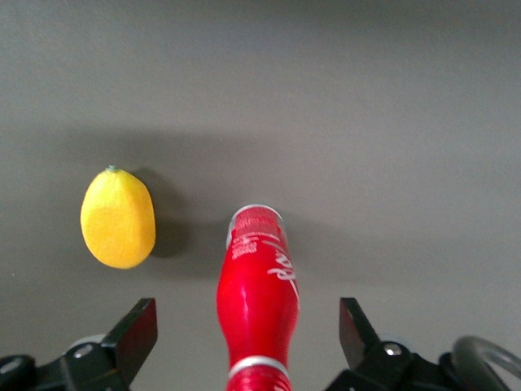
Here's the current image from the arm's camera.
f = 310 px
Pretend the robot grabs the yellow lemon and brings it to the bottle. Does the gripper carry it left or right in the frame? right
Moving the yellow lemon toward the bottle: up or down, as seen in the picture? down
